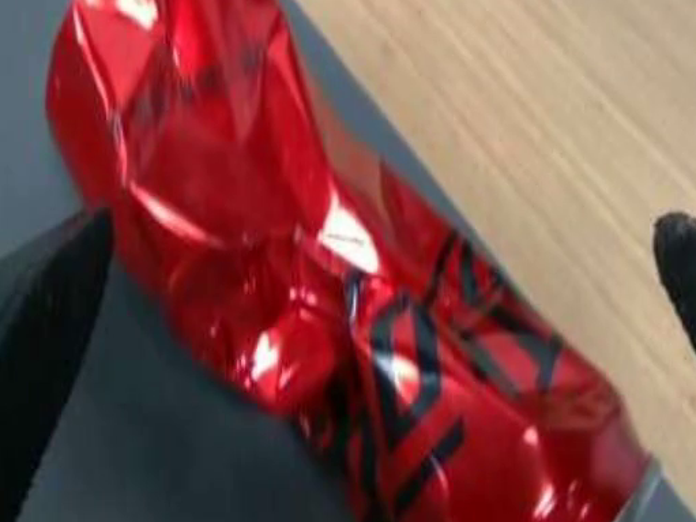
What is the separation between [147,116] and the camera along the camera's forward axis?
0.125m

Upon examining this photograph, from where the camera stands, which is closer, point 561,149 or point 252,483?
point 252,483

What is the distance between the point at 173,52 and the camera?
13.0cm

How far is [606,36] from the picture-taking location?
0.275 metres

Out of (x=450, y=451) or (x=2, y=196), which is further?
(x=2, y=196)

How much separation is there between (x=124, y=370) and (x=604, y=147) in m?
0.179

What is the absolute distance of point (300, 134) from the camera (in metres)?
0.140

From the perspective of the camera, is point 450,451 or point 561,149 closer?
point 450,451

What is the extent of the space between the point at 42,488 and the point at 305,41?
0.127 metres

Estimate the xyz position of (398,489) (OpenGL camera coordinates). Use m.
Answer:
(0.009, -0.030, -0.119)

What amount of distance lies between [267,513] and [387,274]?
0.049m

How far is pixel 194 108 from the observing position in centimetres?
12.9

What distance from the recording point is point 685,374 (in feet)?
0.692

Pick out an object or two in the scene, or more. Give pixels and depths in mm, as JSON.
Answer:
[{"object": "can", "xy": [311, 290], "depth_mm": 125}]

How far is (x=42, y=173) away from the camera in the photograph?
6.34 inches

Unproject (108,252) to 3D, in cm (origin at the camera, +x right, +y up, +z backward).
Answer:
(-4.3, 0.1, -11.8)

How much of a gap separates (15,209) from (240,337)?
0.230 ft

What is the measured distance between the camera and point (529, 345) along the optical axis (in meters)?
0.137
